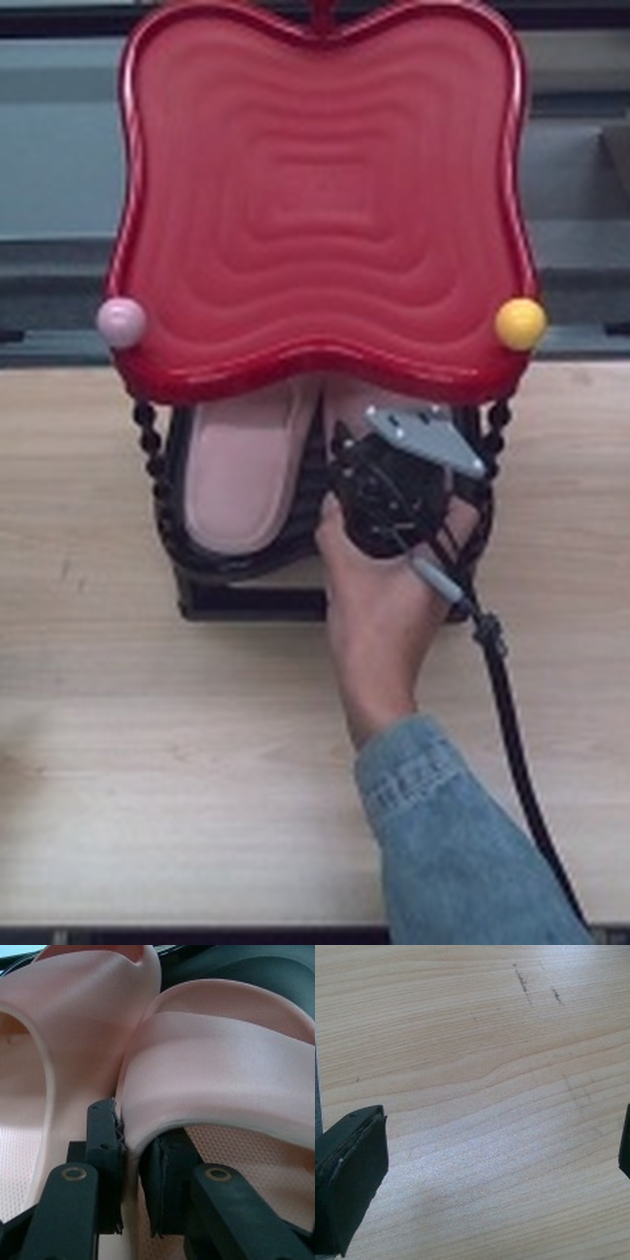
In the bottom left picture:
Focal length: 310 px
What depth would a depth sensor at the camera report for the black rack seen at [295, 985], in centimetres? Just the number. 22.7
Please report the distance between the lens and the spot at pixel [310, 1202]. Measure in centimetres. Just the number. 12.9
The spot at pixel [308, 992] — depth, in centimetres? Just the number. 22.4
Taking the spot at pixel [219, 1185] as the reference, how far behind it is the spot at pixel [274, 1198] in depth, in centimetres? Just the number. 6.3
